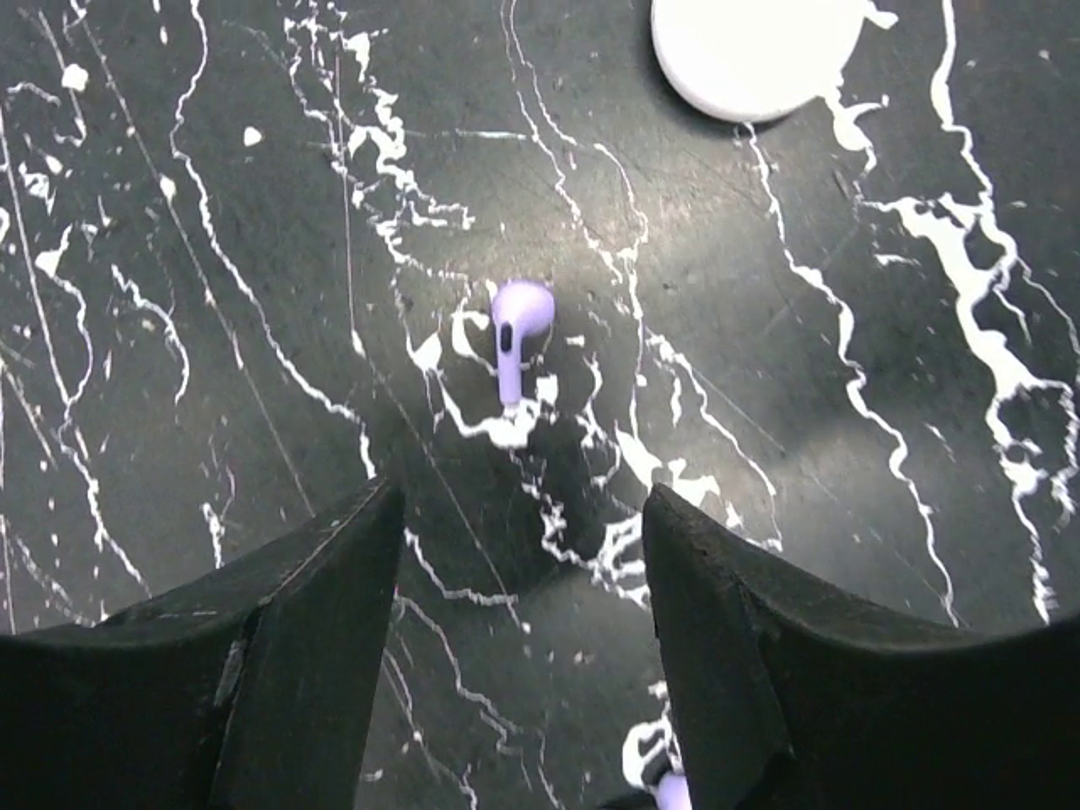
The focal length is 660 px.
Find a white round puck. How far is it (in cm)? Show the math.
Position in the image: (748, 59)
Endpoints: (658, 61), (846, 61)
Apparent size = 846 − 658 = 188 px
Physical size ≈ 4.4 cm
Distance = focal length × physical size ÷ apparent size = 660 × 4.4 ÷ 188 = 15.4 cm
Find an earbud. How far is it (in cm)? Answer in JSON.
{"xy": [523, 304], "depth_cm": 17.0}
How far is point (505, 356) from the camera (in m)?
0.171
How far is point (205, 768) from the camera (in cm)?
6.5
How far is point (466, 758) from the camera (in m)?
0.198
